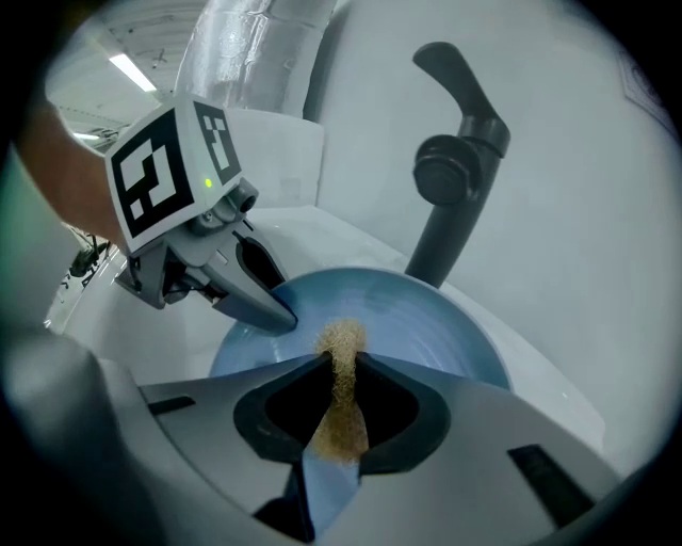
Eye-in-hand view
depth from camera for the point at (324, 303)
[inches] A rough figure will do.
Around 6 in.
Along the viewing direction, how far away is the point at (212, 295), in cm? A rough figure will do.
Estimated at 10 cm.
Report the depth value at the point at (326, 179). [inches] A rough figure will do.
Approximately 16 in.
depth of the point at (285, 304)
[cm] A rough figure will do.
I'd say 15 cm.
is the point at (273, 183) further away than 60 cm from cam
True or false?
False
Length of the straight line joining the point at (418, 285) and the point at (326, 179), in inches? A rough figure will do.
They're about 16 in apart.
